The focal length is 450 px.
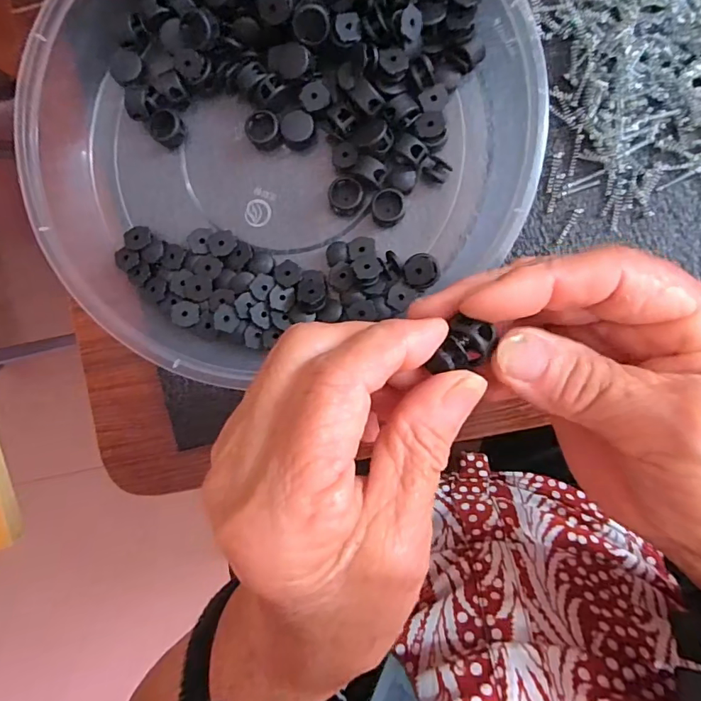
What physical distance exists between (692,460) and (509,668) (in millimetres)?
145

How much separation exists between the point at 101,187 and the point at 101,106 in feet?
0.140

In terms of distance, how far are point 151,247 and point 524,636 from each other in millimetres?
271

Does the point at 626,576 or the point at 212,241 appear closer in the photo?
the point at 212,241

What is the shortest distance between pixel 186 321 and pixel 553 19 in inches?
9.15

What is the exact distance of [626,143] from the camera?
0.700 feet

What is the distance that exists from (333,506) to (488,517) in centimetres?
21.5

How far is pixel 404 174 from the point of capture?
218 mm

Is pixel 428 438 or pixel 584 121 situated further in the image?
pixel 584 121

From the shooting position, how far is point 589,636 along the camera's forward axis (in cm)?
24.6

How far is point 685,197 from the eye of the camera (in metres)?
0.219

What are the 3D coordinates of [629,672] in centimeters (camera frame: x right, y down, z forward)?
(12.6, 14.5, 23.0)

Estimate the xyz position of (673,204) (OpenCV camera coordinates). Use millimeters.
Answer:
(155, -72, 220)

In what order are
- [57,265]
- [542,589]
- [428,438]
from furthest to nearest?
[542,589], [57,265], [428,438]

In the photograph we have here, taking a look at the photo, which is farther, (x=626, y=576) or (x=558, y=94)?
(x=626, y=576)

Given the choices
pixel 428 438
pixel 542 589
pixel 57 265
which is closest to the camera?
pixel 428 438

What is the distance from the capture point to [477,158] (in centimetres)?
22.3

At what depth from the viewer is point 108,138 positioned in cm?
23.0

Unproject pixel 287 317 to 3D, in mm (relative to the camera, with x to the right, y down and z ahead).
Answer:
(-32, -18, 224)

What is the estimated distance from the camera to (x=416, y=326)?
138 mm

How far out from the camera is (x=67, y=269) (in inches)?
8.21

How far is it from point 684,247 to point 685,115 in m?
0.062

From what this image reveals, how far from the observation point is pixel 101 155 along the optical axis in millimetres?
231
